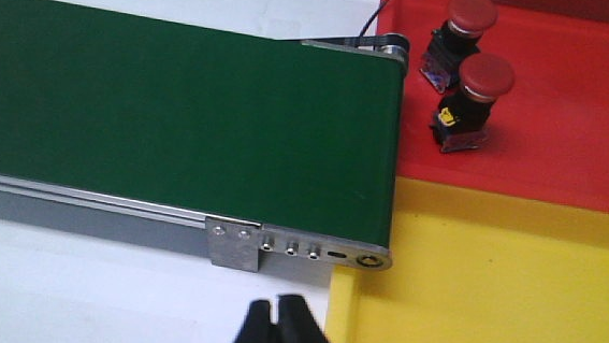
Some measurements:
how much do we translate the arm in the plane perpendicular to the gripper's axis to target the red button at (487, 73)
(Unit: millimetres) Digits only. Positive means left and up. -145, 20
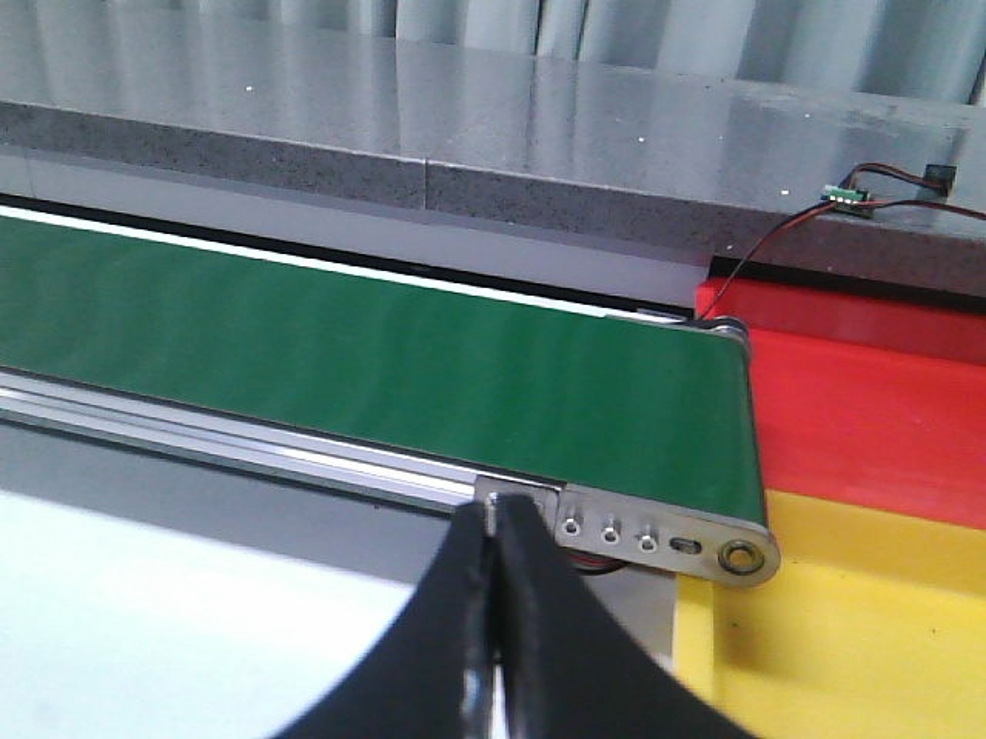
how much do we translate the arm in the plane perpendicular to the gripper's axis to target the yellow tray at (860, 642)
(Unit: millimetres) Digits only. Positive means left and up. -152, -156
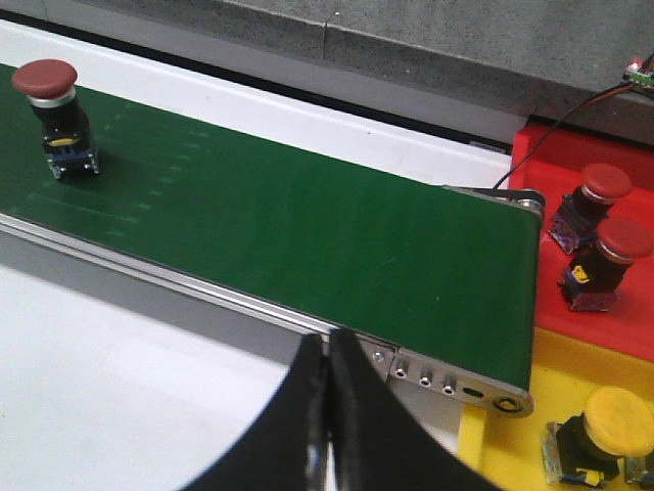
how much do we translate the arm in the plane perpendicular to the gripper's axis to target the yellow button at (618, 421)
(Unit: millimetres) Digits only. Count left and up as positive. -150, -114
